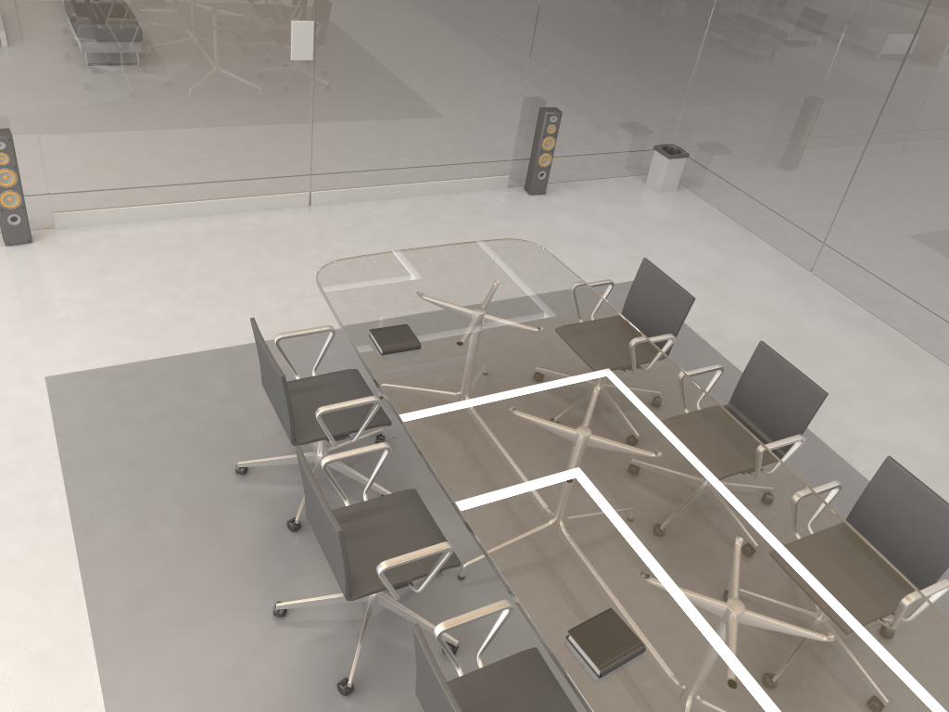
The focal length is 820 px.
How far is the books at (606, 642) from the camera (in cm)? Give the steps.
Opposite edges: (580, 655), (629, 626)
Real span: about 16.9 cm
Span in the image = sqrt((629 - 580)^2 + (655 - 626)^2) = 57 px
Depth = focal length * real span / span in the image = 820 * 16.9 / 57 = 243.1 cm
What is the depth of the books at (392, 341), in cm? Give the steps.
Opposite edges: (372, 343), (415, 335)
Real span: about 19.3 cm
Span in the image = sqrt((415 - 372)^2 + (343 - 335)^2) = 44 px
Depth = focal length * real span / span in the image = 820 * 19.3 / 44 = 359.7 cm
